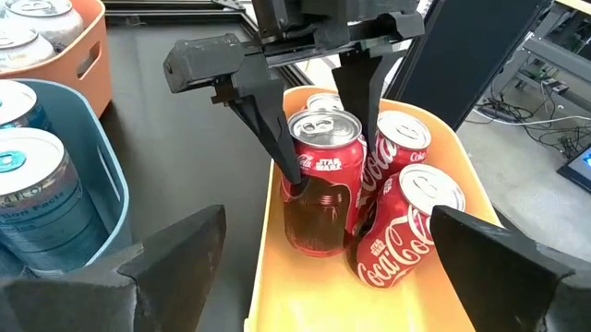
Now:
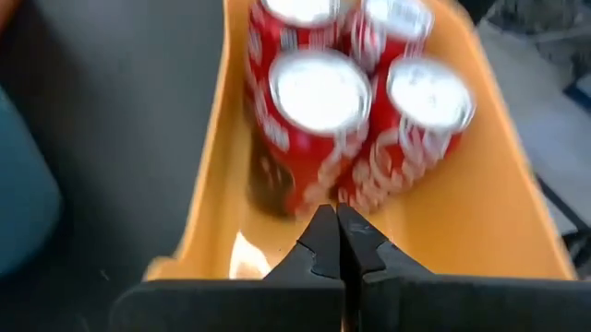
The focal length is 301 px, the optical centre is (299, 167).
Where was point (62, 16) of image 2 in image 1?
[135, 117]
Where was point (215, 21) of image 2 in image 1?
hidden
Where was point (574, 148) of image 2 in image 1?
[580, 227]
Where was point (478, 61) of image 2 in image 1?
[465, 162]
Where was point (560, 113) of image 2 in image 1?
[559, 192]
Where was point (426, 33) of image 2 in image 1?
[423, 142]
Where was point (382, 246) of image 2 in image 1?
on the gripper
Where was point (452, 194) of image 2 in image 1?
hidden
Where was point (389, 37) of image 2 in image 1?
[396, 145]
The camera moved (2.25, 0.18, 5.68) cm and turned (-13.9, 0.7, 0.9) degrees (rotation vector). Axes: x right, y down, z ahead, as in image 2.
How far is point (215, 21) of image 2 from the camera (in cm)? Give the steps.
Same point in image 1: hidden, so can't triangulate
Estimated depth ≈ 35.0 cm
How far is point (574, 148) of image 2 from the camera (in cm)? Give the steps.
Same point in image 1: (580, 227)
Lens distortion: small
With the camera's turn undone = (580, 227) rotated by (13.9, -0.7, -0.9) degrees = (569, 149)
Parallax in x = 569 - 574 = -5 px, too small to triangulate
Estimated depth ≈ 156.9 cm
